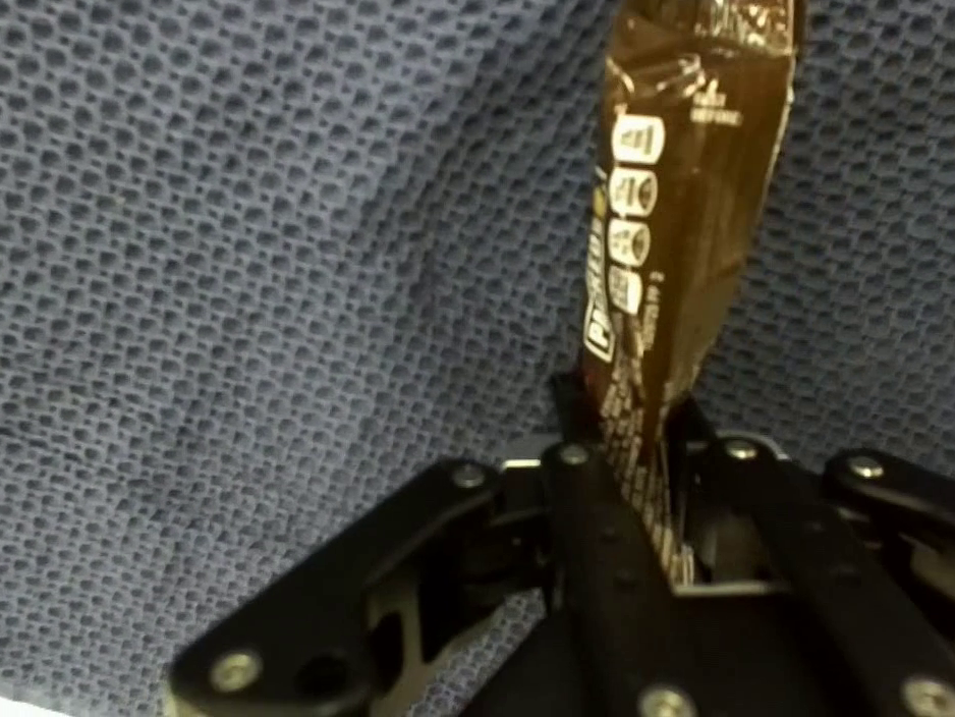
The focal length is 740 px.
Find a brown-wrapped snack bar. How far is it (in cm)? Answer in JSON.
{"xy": [703, 48], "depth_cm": 10.9}
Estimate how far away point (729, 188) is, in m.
0.116
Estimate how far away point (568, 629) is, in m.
0.088
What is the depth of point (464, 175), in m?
0.151
